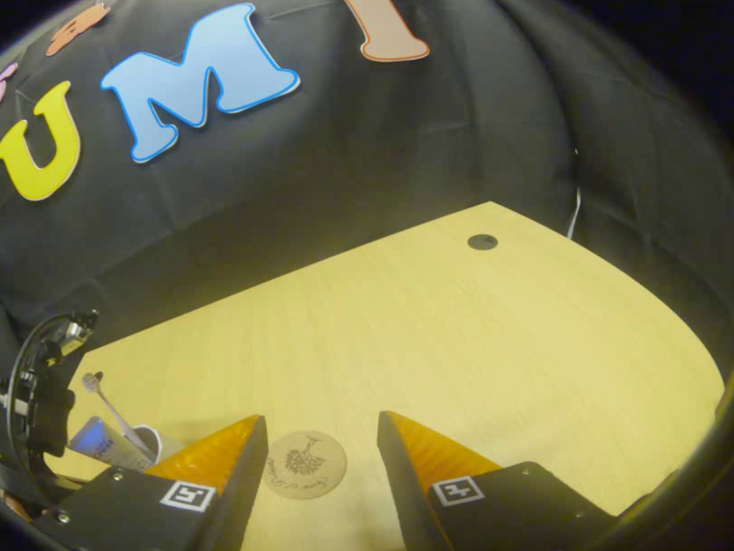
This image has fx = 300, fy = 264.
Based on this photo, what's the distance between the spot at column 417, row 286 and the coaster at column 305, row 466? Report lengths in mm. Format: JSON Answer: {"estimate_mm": 305}
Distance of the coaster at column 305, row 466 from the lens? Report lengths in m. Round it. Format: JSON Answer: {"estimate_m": 0.20}
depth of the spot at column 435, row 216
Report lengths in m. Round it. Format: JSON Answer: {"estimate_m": 0.60}
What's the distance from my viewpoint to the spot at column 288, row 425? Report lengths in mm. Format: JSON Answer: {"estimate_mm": 252}
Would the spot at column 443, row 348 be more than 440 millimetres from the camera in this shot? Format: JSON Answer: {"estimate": false}
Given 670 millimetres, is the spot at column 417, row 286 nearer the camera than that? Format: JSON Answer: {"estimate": true}
